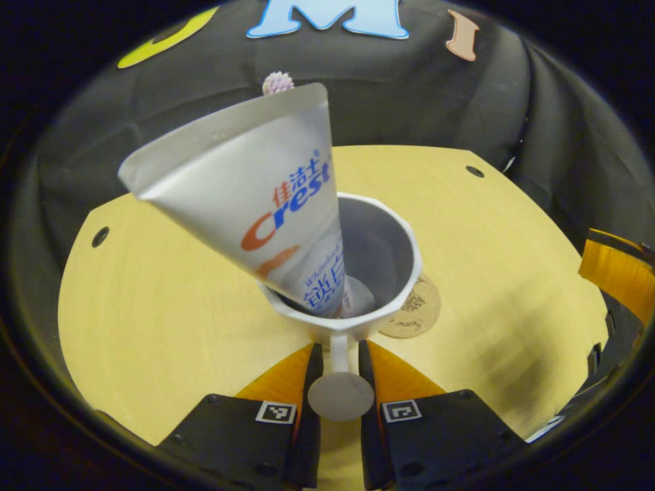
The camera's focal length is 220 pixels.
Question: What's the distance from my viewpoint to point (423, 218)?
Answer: 11.0 inches

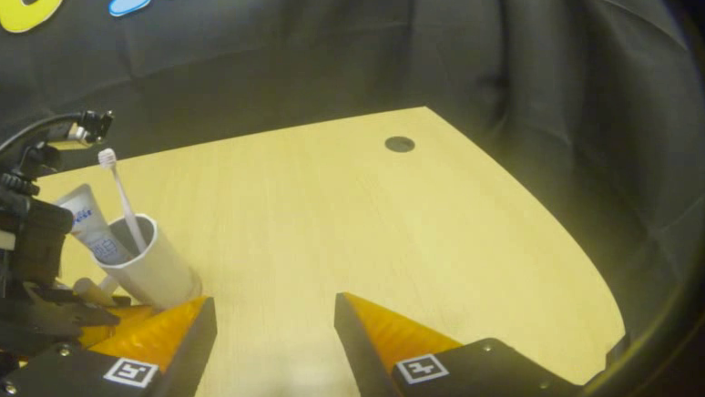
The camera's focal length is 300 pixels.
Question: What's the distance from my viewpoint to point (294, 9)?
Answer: 18.0 inches

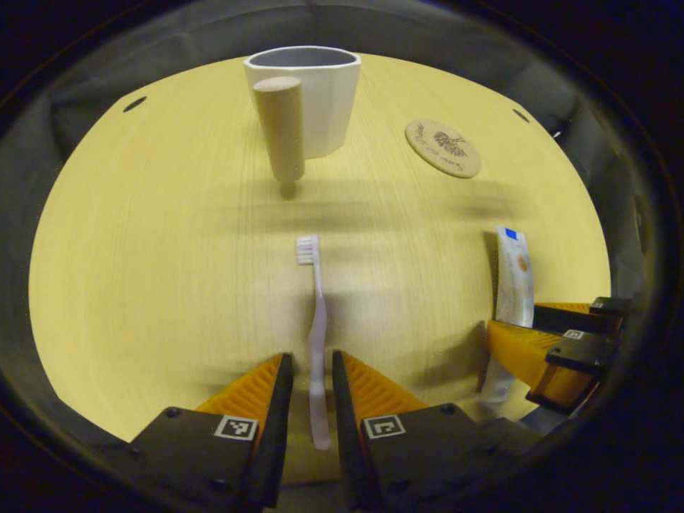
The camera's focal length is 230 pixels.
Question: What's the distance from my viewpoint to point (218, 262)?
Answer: 5.8 inches

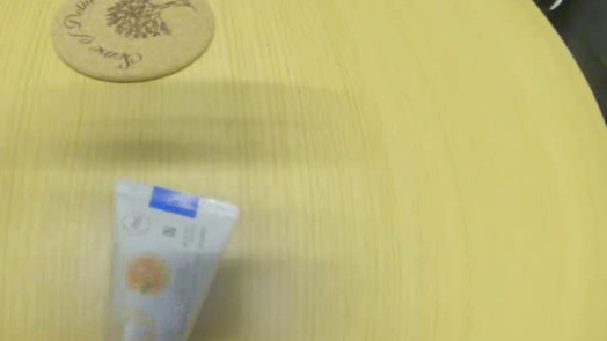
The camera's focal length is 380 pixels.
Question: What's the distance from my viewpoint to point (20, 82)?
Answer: 5.5 inches

